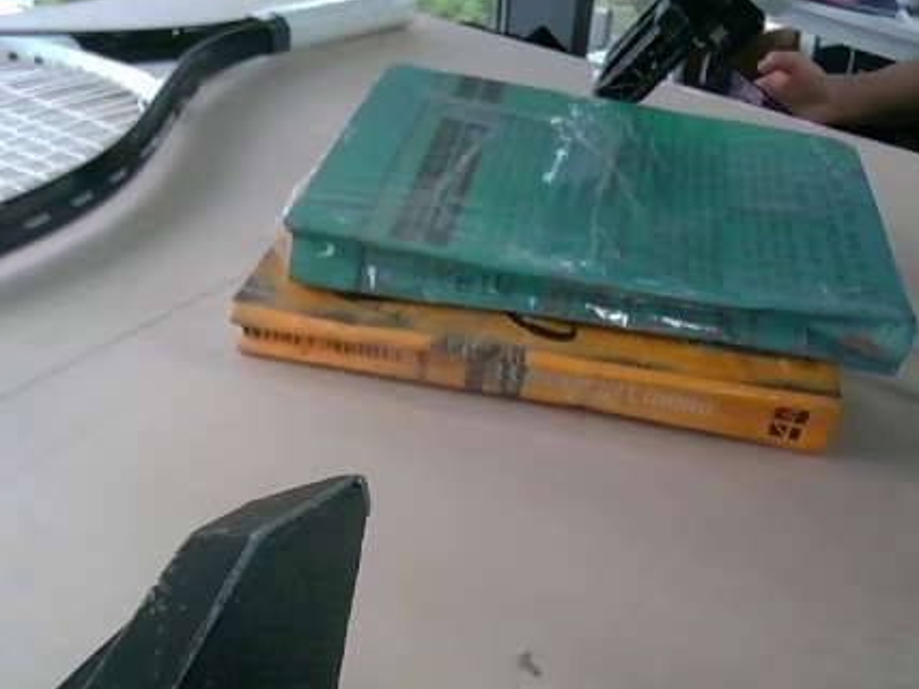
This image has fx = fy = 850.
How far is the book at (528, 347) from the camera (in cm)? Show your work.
Real size: about 20.7 cm
Endpoints: (241, 290), (840, 410)
Apparent size = sqrt((840 - 241)^2 + (410 - 290)^2) = 611 px
Depth = focal length * real size / apparent size = 850 * 20.7 / 611 = 28.8 cm
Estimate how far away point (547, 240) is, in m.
0.296
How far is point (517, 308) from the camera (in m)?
0.289
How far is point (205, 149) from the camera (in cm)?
43.9
